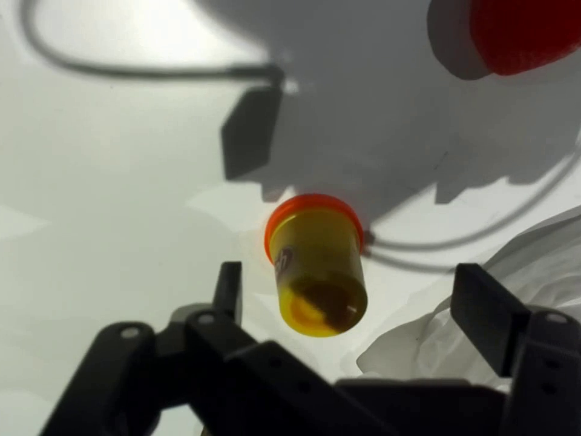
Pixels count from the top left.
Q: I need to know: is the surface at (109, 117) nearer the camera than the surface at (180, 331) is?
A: No
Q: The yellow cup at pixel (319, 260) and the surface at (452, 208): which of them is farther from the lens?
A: The surface at (452, 208)
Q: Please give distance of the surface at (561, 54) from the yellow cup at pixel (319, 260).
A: ~4.4 inches
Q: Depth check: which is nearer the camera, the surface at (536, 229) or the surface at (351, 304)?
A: The surface at (351, 304)
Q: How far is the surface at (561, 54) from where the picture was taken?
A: ~6.3 inches
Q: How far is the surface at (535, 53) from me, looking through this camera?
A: ~6.3 inches
